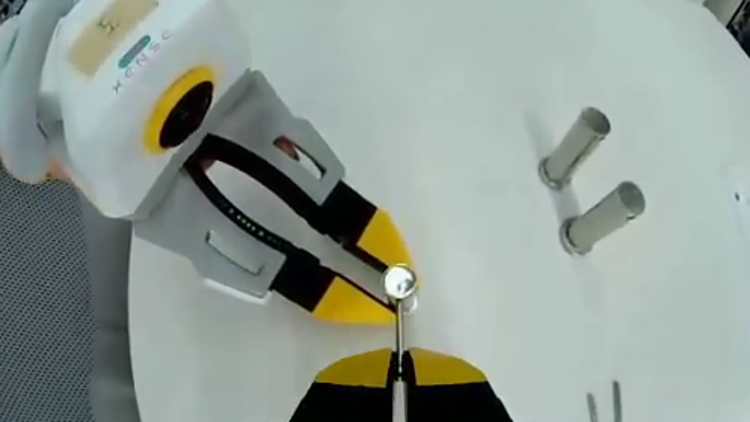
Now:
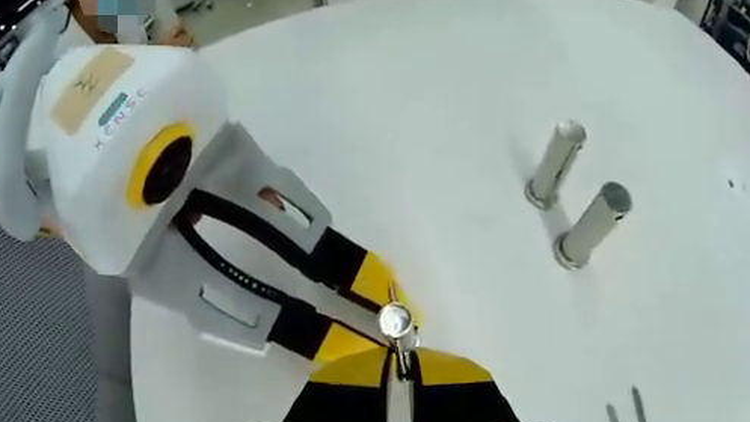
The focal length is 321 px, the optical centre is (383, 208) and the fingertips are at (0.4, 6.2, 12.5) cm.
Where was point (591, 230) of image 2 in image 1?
[600, 221]
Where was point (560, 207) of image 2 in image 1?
[572, 191]
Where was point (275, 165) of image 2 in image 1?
[292, 115]
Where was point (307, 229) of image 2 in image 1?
[318, 181]
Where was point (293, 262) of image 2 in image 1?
[301, 213]
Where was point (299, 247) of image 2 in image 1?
[310, 198]
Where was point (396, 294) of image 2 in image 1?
[402, 254]
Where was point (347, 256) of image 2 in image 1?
[356, 211]
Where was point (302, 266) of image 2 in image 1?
[310, 216]
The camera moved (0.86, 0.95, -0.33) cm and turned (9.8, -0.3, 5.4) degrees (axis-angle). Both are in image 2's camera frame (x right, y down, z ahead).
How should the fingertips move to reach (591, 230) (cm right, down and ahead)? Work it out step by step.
In image 1: (600, 221)
Lens distortion: too large to triangulate
Estimated depth ~ 14.6 cm
Right of the camera ~ 11.2 cm
Down from the camera ~ 1.2 cm
Offset = (right, down, depth) - fingertips = (11.2, 1.2, 14.6) - (0.4, 6.2, 12.5) = (10.8, -5.0, 2.1) cm
Between the fingers? no
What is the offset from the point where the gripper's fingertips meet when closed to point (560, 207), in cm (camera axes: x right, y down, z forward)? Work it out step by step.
In image 1: (572, 191)
Lens distortion: too large to triangulate
Estimated depth ~ 20.1 cm
Right of the camera ~ 12.4 cm
Down from the camera ~ -0.1 cm
Offset = (right, down, depth) - fingertips = (12.4, -0.1, 20.1) - (0.4, 6.2, 12.5) = (12.0, -6.3, 7.6) cm
Between the fingers? no
